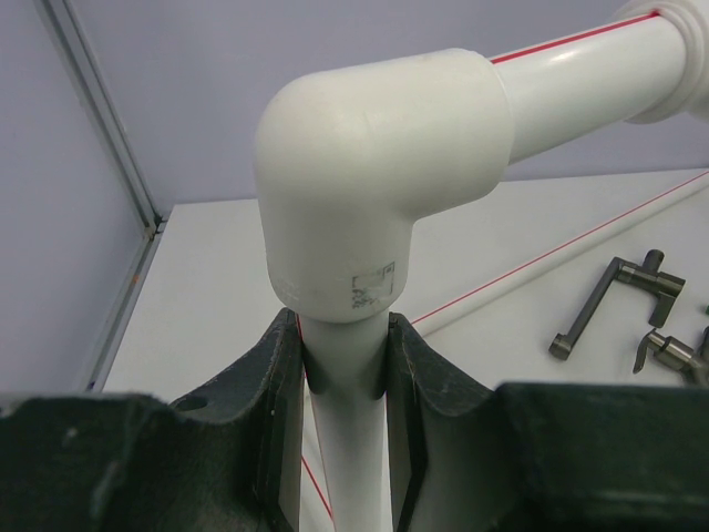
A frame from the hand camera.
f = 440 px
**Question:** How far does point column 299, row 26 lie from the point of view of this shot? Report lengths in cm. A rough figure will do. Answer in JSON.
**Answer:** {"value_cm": 55}

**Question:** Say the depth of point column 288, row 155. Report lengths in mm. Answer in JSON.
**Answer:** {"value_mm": 82}

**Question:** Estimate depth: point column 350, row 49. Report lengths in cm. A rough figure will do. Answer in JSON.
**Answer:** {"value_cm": 58}

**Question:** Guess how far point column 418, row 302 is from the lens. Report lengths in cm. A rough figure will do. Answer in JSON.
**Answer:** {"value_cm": 55}

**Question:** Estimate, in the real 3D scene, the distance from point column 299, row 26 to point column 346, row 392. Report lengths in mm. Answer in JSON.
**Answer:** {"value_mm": 554}

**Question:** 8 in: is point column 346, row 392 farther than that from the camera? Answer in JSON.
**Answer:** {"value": false}

